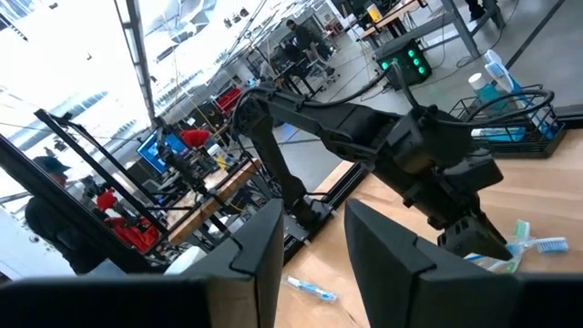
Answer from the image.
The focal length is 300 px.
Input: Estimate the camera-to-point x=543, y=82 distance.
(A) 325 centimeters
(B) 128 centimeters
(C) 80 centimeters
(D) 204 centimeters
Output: (D) 204 centimeters
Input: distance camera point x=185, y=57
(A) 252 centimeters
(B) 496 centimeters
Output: (B) 496 centimeters
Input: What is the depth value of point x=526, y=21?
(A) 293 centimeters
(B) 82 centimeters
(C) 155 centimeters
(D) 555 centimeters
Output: (A) 293 centimeters
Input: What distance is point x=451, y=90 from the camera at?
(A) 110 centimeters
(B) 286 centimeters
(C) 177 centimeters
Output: (B) 286 centimeters
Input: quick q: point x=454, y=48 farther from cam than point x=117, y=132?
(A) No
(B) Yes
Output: (A) No
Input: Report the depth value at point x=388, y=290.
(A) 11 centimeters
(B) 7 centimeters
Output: (B) 7 centimeters
